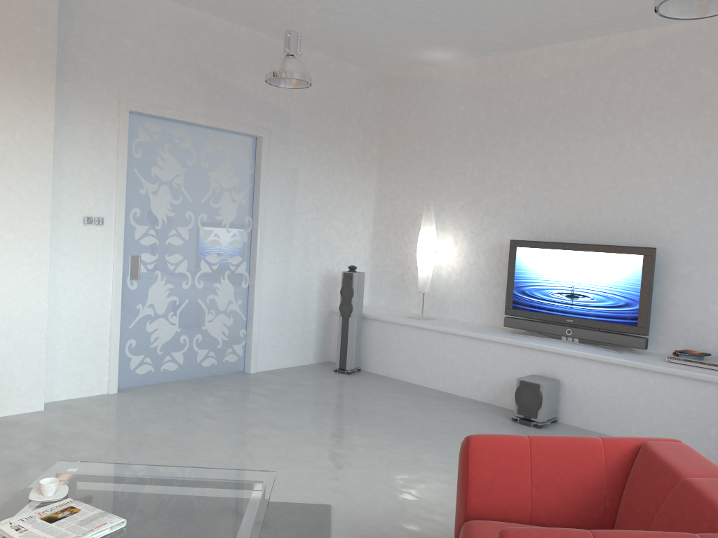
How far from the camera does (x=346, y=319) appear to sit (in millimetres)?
6765

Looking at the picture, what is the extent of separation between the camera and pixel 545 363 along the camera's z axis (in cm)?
552

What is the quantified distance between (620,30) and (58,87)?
4834 millimetres

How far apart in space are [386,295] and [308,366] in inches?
51.8

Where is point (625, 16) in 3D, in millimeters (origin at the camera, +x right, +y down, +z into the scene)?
(2247, -2135, 5251)

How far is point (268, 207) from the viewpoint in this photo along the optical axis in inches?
257

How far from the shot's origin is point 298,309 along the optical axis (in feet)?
22.8

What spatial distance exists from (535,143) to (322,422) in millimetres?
3475

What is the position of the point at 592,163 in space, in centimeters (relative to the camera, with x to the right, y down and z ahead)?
(219, -99, 584)

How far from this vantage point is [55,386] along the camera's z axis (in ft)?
16.7

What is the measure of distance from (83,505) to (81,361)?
2.93 meters

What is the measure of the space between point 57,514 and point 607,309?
15.0 feet

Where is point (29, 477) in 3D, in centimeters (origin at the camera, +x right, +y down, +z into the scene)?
(-191, 121, 360)

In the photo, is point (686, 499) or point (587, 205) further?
point (587, 205)

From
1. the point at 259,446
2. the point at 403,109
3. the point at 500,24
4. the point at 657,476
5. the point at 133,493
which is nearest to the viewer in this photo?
the point at 657,476

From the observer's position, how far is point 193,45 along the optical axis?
5.75m

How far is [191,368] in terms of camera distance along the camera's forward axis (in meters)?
6.13

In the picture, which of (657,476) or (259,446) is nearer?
(657,476)

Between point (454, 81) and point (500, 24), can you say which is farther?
point (454, 81)

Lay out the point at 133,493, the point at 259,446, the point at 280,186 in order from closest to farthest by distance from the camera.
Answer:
the point at 133,493, the point at 259,446, the point at 280,186

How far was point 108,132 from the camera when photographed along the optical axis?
17.2 ft

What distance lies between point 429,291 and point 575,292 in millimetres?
1653

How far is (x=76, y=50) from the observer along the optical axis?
501 cm
